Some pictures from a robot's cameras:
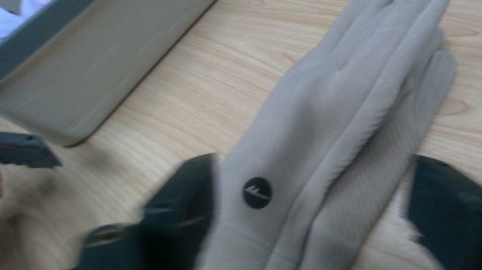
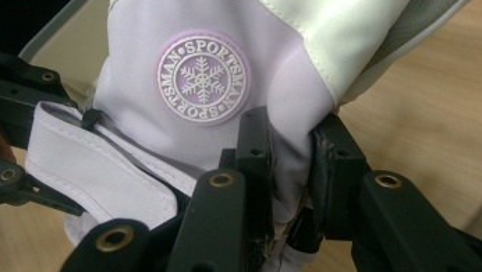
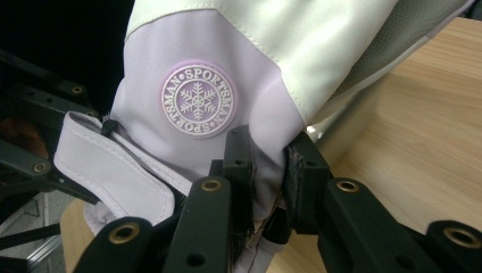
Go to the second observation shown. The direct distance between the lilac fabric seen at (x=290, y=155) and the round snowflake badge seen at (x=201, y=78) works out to 0.036m.
